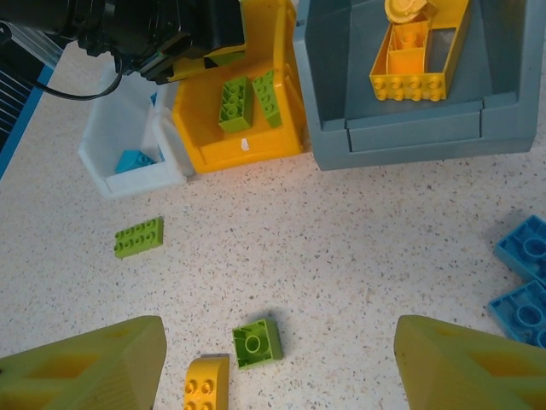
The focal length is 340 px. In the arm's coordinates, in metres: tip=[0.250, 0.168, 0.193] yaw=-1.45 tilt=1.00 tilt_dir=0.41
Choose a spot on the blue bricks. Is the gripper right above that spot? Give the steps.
Blue bricks: pixel (525, 248)
Spot straight below the gripper: (381, 361)
Gap right in the image ≈ 0.103 m
Gap up in the image ≈ 0.062 m
Image right, in the arm's axes = (cos(yaw), sin(yaw)) = (cos(-1.45), sin(-1.45)) = (0.121, -0.993)
Image up, in the arm's axes = (-sin(yaw), cos(yaw)) = (0.993, 0.121)
Move = gap right × image right + gap up × image up = 0.103 × (0.121, -0.993) + 0.062 × (0.993, 0.121) = (0.074, -0.095) m
New position = tip + move = (0.250, 0.168) + (0.074, -0.095) = (0.324, 0.073) m
Length of the move = √(0.074² + (-0.095)²) = 0.120 m
Lined up (within 0.02 m)? 0.120 ≥ 0.02, so no
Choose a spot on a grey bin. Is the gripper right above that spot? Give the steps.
Grey bin: pixel (409, 137)
Spot straight below the gripper: (381, 361)
Gap right in the image ≈ 0.050 m
Gap up in the image ≈ 0.148 m
Image right, in the arm's axes = (cos(yaw), sin(yaw)) = (cos(-1.45), sin(-1.45)) = (0.121, -0.993)
Image up, in the arm's axes = (-sin(yaw), cos(yaw)) = (0.993, 0.121)
Move = gap right × image right + gap up × image up = 0.050 × (0.121, -0.993) + 0.148 × (0.993, 0.121) = (0.153, -0.032) m
New position = tip + move = (0.250, 0.168) + (0.153, -0.032) = (0.403, 0.136) m
Length of the move = √(0.153² + (-0.032)²) = 0.156 m
Lined up (within 0.02 m)? 0.156 ≥ 0.02, so no
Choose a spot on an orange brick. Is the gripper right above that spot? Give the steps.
Orange brick: pixel (206, 386)
Spot straight below the gripper: (381, 361)
Gap right in the image ≈ -0.137 m
Gap up in the image ≈ -0.016 m
Image right, in the arm's axes = (cos(yaw), sin(yaw)) = (cos(-1.45), sin(-1.45)) = (0.121, -0.993)
Image up, in the arm's axes = (-sin(yaw), cos(yaw)) = (0.993, 0.121)
Move = gap right × image right + gap up × image up = -0.137 × (0.121, -0.993) + (-0.016) × (0.993, 0.121) = (-0.032, 0.134) m
New position = tip + move = (0.250, 0.168) + (-0.032, 0.134) = (0.218, 0.302) m
Length of the move = √((-0.032)² + 0.134²) = 0.138 m
Lined up (within 0.02 m)? 0.138 ≥ 0.02, so no
